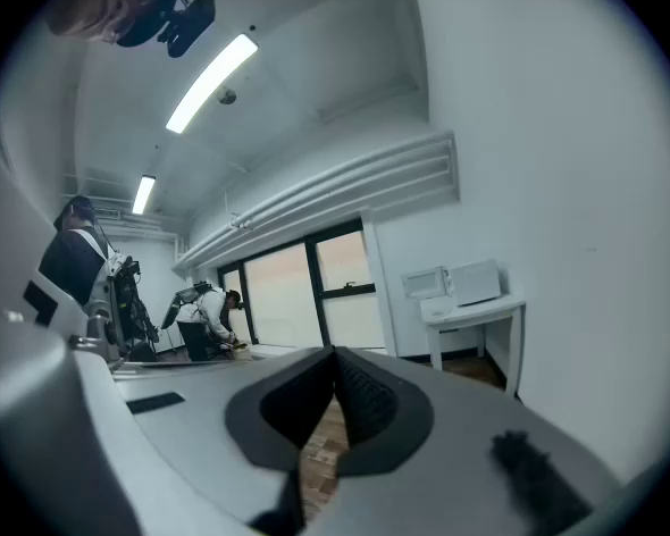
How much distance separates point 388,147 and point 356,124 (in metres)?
0.917

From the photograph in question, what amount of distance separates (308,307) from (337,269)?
2.386 ft

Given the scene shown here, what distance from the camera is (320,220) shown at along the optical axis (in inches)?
81.66

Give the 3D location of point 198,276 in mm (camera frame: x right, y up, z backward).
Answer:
(-3278, -224, -3488)

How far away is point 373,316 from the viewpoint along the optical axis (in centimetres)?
205.2

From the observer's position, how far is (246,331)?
10.234 feet

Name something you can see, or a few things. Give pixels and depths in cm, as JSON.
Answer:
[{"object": "microwave", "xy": [478, 277], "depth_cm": 85.6}]

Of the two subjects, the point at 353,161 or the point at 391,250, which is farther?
the point at 391,250

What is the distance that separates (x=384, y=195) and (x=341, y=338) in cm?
189.8

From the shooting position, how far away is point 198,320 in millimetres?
1717

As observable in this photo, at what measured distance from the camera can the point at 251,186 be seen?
2439 mm

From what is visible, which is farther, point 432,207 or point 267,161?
point 267,161

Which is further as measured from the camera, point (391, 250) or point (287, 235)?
point (287, 235)

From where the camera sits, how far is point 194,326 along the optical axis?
1.658 metres

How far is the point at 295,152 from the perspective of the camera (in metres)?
2.065

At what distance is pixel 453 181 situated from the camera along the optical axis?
4.543 feet

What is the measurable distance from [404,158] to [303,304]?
2.247 meters

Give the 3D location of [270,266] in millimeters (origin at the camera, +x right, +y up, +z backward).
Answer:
(-1101, 26, -2839)
